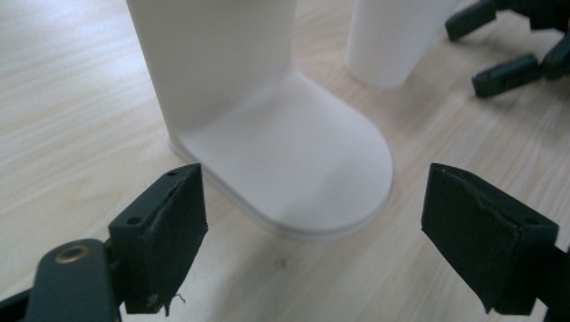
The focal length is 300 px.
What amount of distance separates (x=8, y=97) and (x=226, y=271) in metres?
0.193

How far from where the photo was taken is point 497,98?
9.92 inches

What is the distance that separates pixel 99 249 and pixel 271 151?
0.129 metres

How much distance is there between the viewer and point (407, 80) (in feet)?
0.834

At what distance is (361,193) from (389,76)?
0.373 feet

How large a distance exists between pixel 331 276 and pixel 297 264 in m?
0.018

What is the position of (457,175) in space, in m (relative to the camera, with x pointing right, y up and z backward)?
(0.049, -0.004, -0.084)

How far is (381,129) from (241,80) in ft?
0.349

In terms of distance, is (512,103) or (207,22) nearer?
(207,22)

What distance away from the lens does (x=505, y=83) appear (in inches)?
8.65

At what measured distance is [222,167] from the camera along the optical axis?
0.570ft

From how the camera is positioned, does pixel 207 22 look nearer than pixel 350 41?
Yes

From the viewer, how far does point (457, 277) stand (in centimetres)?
15.7

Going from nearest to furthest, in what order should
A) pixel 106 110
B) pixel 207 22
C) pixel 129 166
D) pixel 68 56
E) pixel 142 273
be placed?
pixel 142 273
pixel 207 22
pixel 129 166
pixel 106 110
pixel 68 56

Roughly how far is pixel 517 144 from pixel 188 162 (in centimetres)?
23.9

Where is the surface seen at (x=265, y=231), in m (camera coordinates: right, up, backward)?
(-0.011, -0.039, -0.162)

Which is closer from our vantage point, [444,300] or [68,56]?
[444,300]

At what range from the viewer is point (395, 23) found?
0.663 ft

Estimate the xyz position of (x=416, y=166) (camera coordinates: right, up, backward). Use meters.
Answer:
(0.089, -0.004, -0.200)

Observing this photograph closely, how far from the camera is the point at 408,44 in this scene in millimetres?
213

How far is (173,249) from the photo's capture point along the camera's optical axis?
7.4 centimetres

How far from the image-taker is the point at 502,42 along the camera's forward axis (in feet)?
1.013

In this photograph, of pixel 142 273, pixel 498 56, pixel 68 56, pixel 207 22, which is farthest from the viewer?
pixel 498 56
